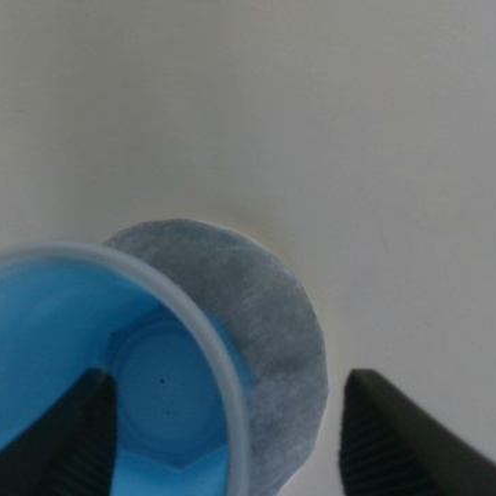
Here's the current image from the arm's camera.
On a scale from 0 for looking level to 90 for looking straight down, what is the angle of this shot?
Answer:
84°
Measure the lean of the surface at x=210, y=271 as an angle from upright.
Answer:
87°
